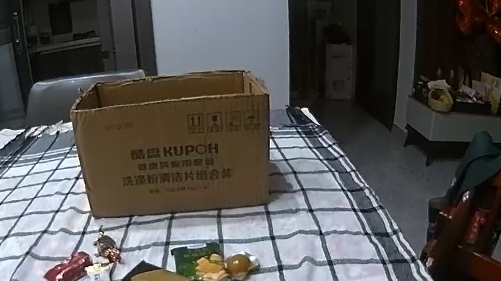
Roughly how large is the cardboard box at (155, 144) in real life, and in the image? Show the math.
Actual span ≈ 23.2 cm
Edges: (77, 151), (270, 136)
Span in the image = √((270 - 77)² + (151 - 136)²) = 194 px
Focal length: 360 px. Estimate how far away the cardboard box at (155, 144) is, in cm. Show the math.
Distance from the camera = focal length · actual span / span in the image = 360 · 23.2 / 194 = 43.1 cm
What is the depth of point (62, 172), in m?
0.614
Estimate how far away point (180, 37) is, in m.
1.499
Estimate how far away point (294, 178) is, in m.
0.534
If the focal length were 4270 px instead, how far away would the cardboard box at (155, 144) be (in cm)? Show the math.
Distance from the camera = focal length · actual span / span in the image = 4270 · 23.2 / 194 = 510.6 cm
